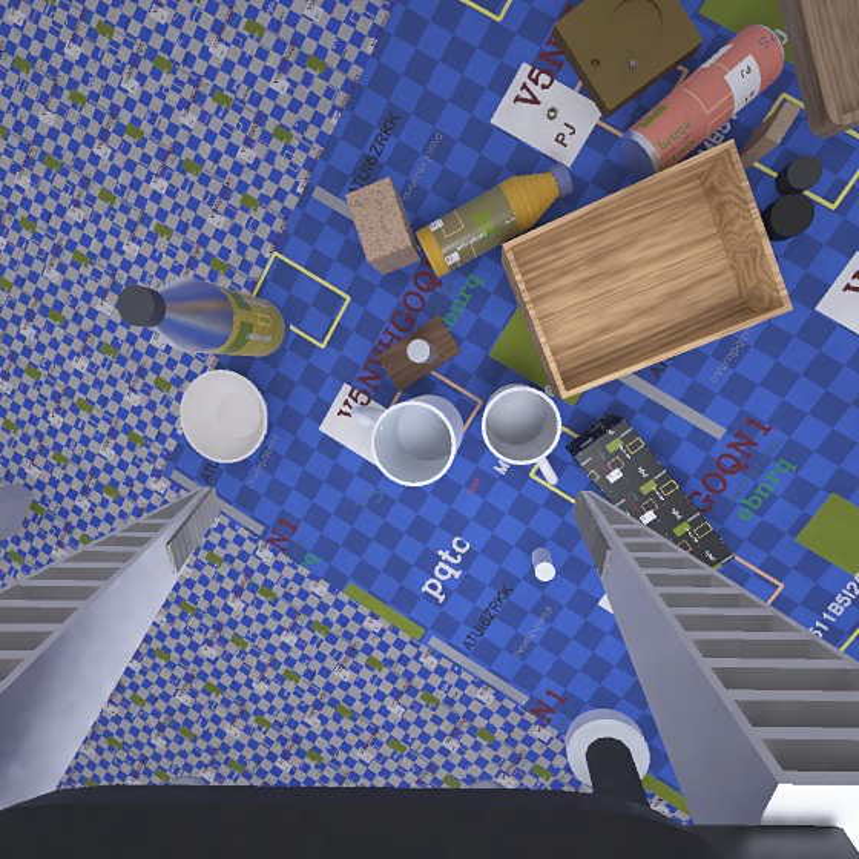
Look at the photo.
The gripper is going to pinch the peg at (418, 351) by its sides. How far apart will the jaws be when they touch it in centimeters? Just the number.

2.2

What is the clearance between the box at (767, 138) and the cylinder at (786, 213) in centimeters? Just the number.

4.1

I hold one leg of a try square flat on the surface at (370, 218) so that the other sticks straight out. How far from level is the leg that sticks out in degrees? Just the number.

90

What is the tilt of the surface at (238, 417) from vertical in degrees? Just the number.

90

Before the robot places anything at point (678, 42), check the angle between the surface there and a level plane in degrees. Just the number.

0

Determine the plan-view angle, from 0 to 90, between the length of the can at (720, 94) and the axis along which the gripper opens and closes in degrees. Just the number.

40

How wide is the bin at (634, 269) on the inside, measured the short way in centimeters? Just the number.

14.4

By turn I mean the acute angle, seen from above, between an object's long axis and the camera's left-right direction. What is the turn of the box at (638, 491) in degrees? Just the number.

51

